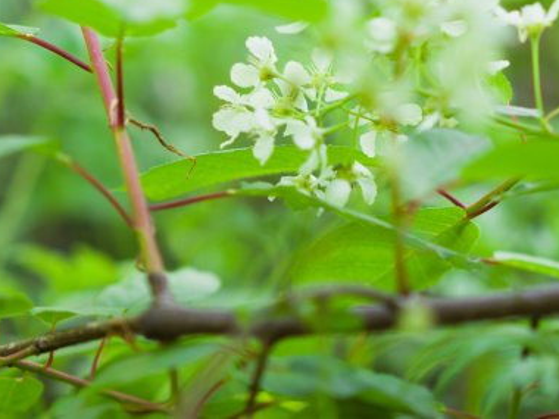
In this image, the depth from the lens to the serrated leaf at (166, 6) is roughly 10 inches.
